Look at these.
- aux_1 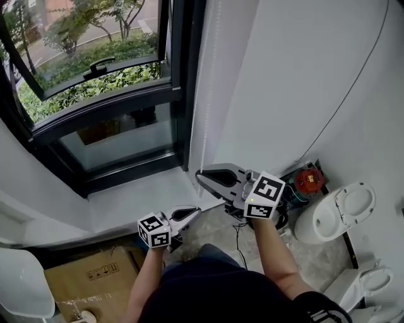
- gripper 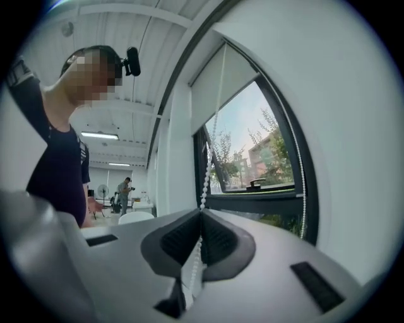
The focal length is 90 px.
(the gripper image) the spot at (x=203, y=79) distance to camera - 34.7 inches
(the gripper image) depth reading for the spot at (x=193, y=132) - 35.8 inches
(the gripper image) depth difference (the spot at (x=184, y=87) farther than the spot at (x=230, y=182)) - 9.9 inches
